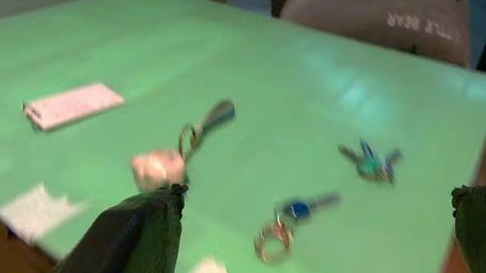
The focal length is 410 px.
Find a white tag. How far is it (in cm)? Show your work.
Position in the image: (50, 112)
Endpoints: (30, 119), (113, 91)
Apparent span = sqrt((113 - 30)^2 + (119 - 91)^2) = 88 px
True span ≈ 7.8 cm
Depth = focal length * true span / apparent span = 410 * 7.8 / 88 = 36.3 cm
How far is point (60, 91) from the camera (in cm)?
40.3
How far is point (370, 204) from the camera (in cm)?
29.5
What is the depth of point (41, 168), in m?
0.312
